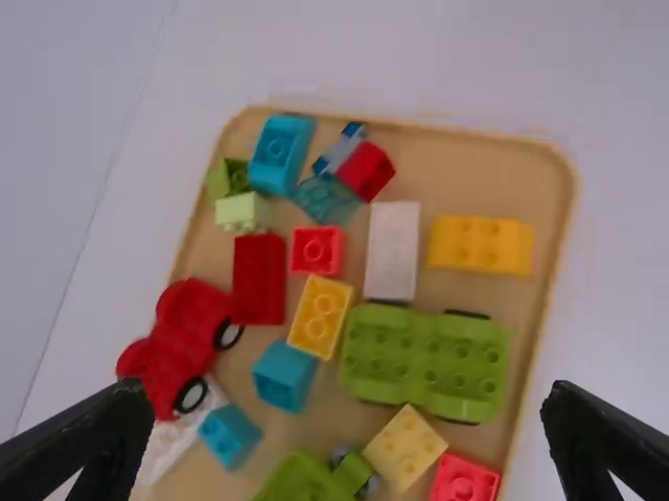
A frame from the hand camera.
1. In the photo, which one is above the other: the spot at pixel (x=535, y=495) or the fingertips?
the fingertips
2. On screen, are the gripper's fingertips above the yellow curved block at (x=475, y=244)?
no
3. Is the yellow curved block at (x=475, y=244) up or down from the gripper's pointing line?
down
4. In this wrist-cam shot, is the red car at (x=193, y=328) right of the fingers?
no
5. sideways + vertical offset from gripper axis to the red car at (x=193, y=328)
left: 10.6 cm, down: 10.0 cm
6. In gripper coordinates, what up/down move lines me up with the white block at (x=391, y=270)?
down: 5.2 cm
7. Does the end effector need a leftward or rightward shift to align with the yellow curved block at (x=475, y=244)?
right
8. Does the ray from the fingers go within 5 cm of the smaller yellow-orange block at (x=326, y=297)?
no
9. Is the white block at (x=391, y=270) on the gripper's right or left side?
right
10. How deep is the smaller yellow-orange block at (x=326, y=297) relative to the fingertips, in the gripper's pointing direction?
15.4 cm
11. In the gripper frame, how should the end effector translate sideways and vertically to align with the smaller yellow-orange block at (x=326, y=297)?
left: 1.1 cm, down: 6.8 cm
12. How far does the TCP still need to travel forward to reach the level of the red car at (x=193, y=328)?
16.4 cm
